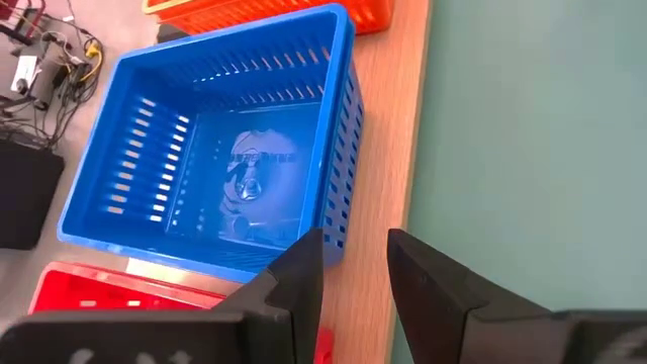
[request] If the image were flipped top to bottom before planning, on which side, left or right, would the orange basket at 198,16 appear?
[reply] left
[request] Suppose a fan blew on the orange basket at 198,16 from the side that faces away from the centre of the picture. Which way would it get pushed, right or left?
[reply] right
